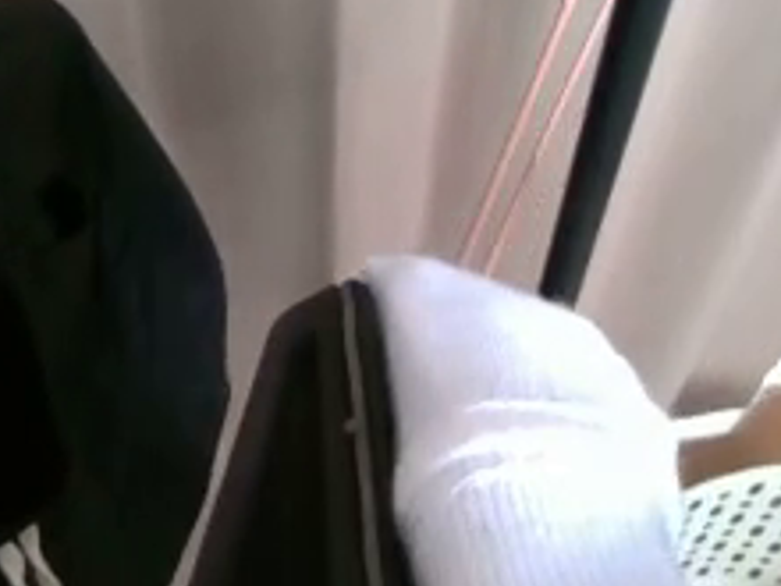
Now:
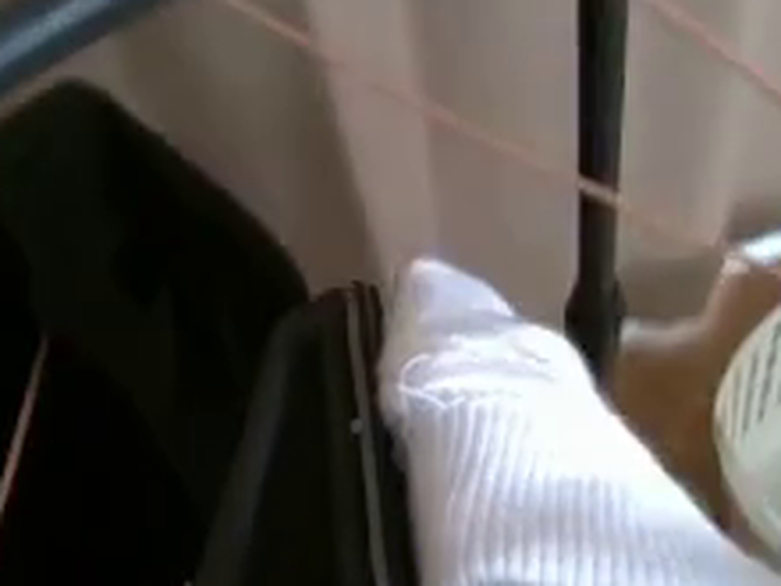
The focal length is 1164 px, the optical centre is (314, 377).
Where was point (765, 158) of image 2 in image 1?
[728, 337]
